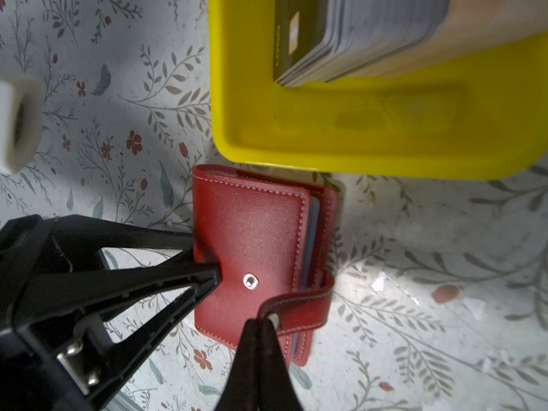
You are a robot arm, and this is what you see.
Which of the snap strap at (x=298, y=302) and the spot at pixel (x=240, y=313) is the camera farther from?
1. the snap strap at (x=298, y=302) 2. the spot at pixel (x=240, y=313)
2
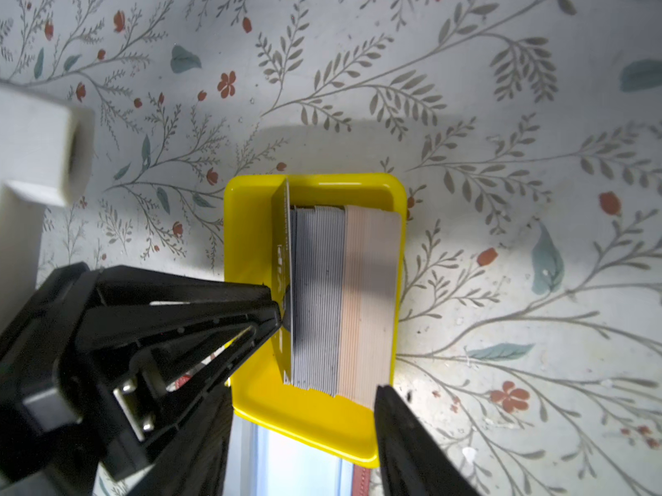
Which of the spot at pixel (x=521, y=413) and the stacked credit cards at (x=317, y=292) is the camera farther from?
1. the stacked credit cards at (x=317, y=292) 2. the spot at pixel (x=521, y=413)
2
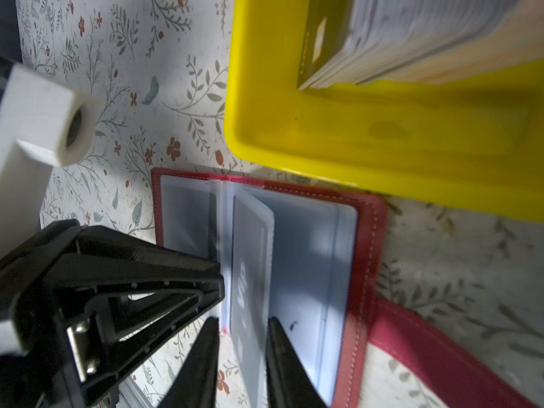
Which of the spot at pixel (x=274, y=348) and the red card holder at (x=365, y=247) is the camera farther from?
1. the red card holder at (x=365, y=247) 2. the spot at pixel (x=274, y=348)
1
